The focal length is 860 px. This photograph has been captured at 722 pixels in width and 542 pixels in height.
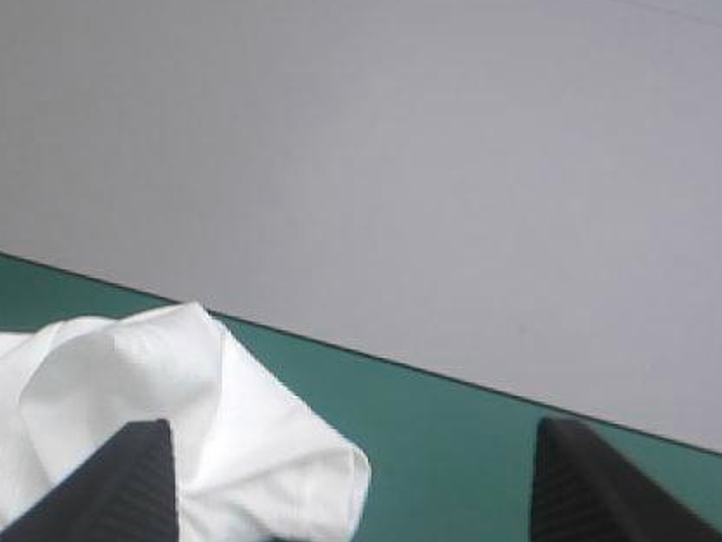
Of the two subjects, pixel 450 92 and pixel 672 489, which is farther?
pixel 450 92

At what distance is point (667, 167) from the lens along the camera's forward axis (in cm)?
51.7

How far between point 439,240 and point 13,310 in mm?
213

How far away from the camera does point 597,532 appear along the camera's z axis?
96mm

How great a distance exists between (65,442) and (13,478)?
0.023m

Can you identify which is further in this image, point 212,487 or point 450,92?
point 450,92

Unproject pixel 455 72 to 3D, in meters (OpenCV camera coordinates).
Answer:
(0.060, -0.126, 0.544)

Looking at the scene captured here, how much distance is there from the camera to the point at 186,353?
331 millimetres

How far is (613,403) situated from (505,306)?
0.069m

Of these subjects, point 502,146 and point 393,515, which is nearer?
point 393,515

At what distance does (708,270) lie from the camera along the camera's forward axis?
1.546 ft

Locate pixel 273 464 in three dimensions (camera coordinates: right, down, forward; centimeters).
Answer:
(-3.6, 7.9, 35.1)

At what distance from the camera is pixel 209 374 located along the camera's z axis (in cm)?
33.9

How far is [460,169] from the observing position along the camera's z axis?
489mm

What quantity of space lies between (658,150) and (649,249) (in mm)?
84

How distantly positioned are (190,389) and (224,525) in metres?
0.056

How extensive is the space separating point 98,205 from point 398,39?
9.19 inches

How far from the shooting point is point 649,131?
53.7 cm

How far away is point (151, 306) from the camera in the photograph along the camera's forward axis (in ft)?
1.314

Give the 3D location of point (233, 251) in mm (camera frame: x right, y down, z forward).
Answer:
(-64, -10, 427)

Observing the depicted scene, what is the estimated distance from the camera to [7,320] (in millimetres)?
385
